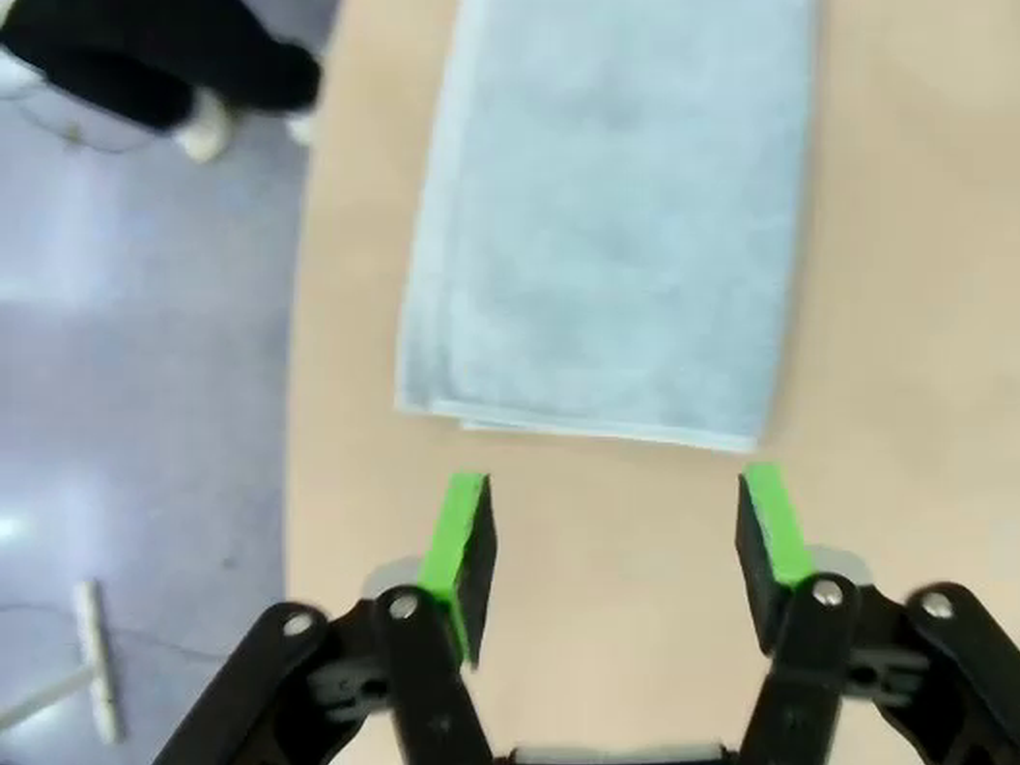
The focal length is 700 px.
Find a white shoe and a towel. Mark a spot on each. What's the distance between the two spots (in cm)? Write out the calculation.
White shoe: at (203, 134), depth ~ 122.9 cm
Towel: at (599, 275), depth ~ 34.3 cm
Offset across the image ~ 90.4 cm
Depth offset = 122.9 - 34.3 = 88.6 cm
Straight-line distance = sqrt(offset across the image**2 + depth offset**2) = sqrt(90.4**2 + 88.6**2) = 126.6 cm
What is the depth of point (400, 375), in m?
0.35
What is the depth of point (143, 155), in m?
1.34
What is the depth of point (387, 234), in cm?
35.5
